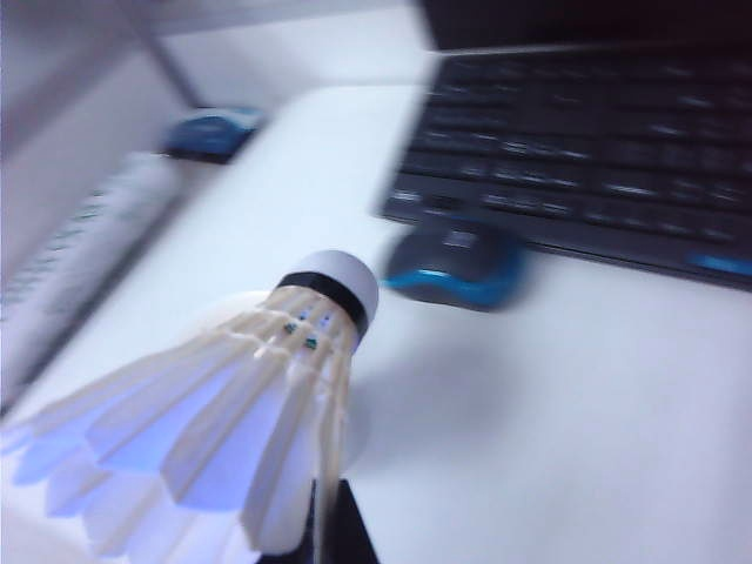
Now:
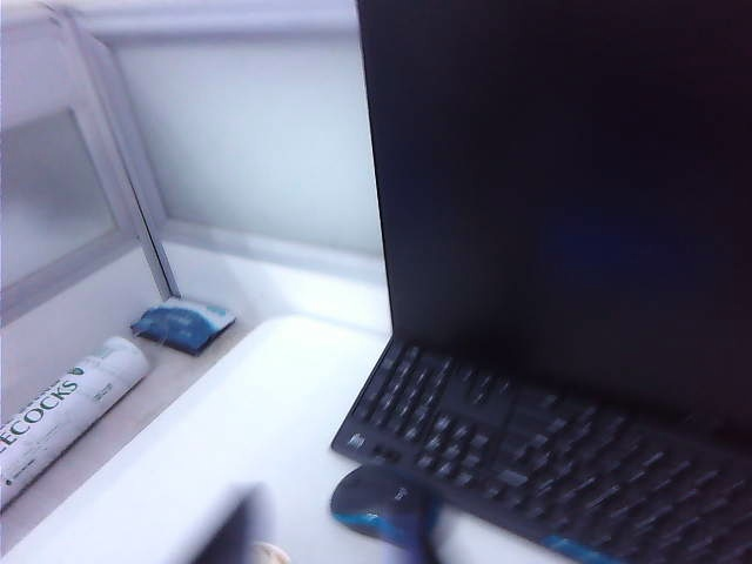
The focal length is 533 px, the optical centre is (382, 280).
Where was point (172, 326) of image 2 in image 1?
[198, 136]
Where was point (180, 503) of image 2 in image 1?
[213, 301]
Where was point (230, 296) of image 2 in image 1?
[254, 91]
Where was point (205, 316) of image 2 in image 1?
[231, 119]
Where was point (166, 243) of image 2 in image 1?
[169, 39]
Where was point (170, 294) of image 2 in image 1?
[194, 106]
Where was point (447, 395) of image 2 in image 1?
[518, 112]
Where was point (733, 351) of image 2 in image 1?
out of view
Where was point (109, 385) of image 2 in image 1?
[138, 204]
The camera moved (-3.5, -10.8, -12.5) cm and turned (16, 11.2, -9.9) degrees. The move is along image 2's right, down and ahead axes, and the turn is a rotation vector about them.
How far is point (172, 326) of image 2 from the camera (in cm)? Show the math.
Match in image 1: (198, 136)
Lens distortion: small
With the camera's turn undone = (198, 136) rotated by (-16, -11.2, 9.9) degrees = (100, 243)
Shift in y = 243 - 326 = -83 px
Pixels from centre = 243 - 280 = -37 px
Depth = (focal length * move down - pixels from centre * move ahead) / shift = (533 * (-10.8) - (-37) * (-12.5)) / (-83) = (-5756.4 - 462.5) / (-83) = -6218.9 / (-83) = 74.9 cm
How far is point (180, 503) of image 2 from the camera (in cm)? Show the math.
Match in image 1: (213, 301)
Lens distortion: small
With the camera's turn undone = (213, 301) rotated by (-16, -11.2, 9.9) degrees = (62, 420)
Shift in x = 62 - 180 = -118 px
Pixels from centre = 62 - 382 = -320 px
Depth = (focal length * move right - pixels from centre * move ahead) / shift = (533 * (-3.5) - (-320) * (-12.5)) / (-118) = (-1865.5 - 4000) / (-118) = -5865.5 / (-118) = 49.7 cm
